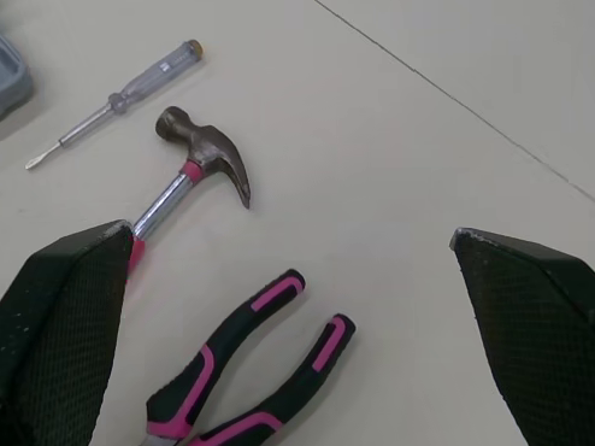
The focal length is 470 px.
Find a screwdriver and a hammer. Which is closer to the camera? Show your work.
Screwdriver: pixel (168, 69), depth ~ 30.2 cm
Hammer: pixel (213, 153), depth ~ 26.3 cm
Compare the depths: 26.3 < 30.2
Closer to the camera: hammer
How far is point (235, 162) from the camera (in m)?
0.26
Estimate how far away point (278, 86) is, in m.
0.31
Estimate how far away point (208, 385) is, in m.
0.21
